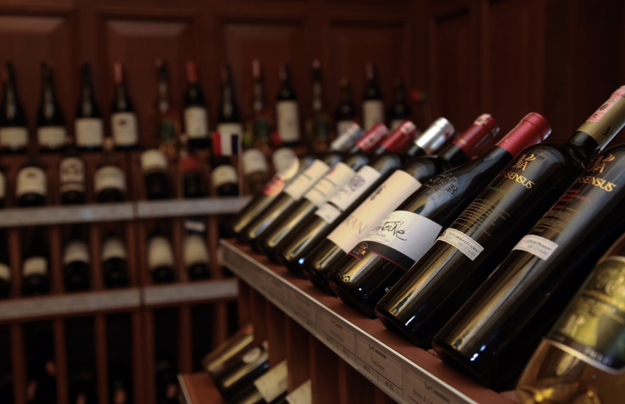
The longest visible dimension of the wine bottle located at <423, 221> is 0.280m.
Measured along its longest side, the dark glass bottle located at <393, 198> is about 0.275m.
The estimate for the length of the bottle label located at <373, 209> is 0.114m.
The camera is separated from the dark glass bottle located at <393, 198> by 0.918m.
